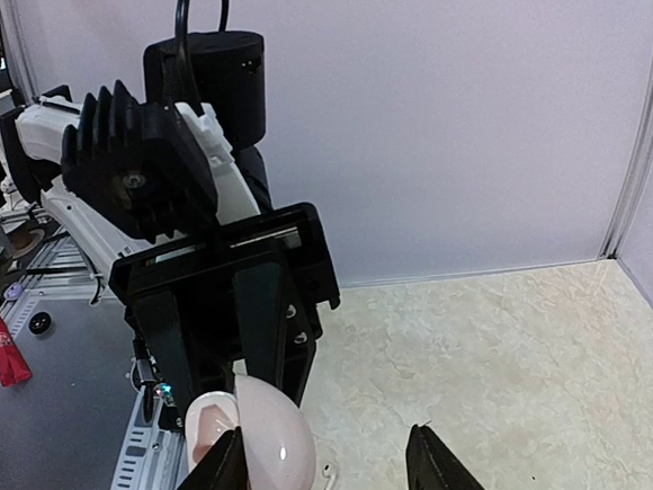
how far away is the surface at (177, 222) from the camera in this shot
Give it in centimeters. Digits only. 12.3
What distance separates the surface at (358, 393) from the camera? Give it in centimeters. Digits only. 46.3
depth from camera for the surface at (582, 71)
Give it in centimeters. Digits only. 45.8
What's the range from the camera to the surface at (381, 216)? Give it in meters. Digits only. 0.608
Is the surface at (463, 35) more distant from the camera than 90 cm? No.
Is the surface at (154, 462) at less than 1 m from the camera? Yes.
